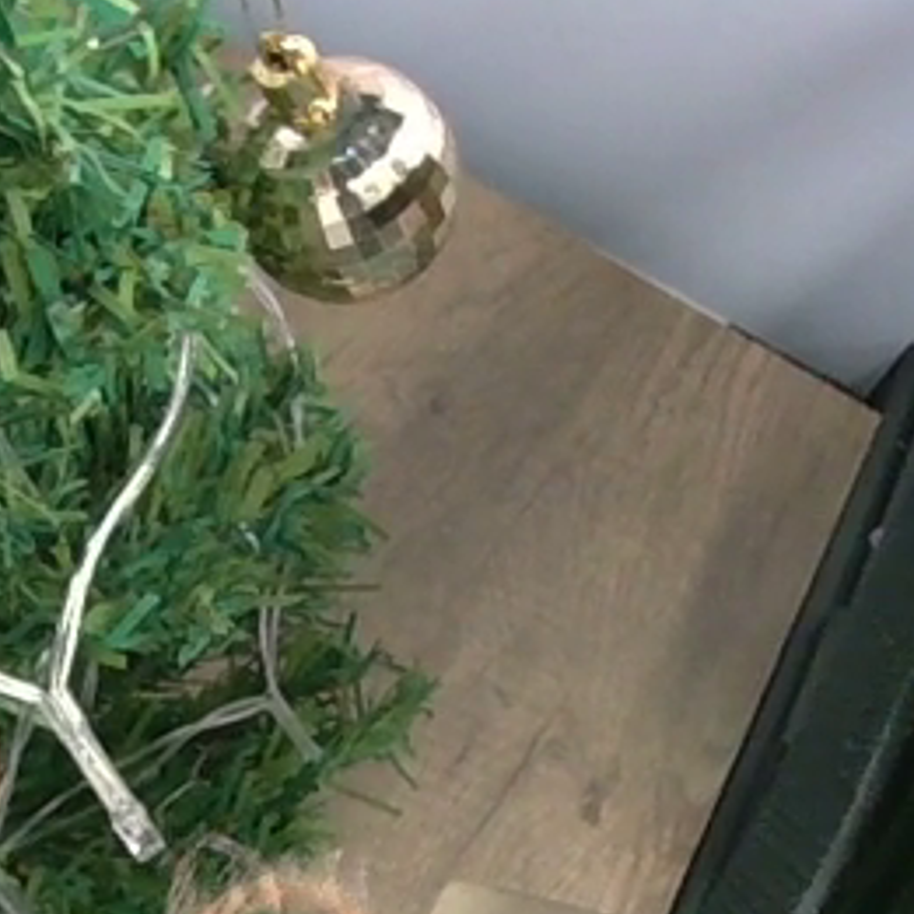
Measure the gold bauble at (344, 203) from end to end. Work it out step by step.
Actual size ≈ 3.8 cm
Edges: (331, 298), (365, 59)
Size in the image = √((365 − 331)² + (298 − 59)²) = 241 px
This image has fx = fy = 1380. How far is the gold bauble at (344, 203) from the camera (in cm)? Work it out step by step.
Depth = focal length × actual size ÷ size in the image = 1380 × 3.8 ÷ 241 = 21.8 cm
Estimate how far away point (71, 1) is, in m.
0.169
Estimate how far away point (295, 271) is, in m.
0.225
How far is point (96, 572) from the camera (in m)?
0.203
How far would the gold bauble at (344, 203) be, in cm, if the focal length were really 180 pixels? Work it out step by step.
Depth = focal length × actual size ÷ size in the image = 180 × 3.8 ÷ 241 = 2.8 cm
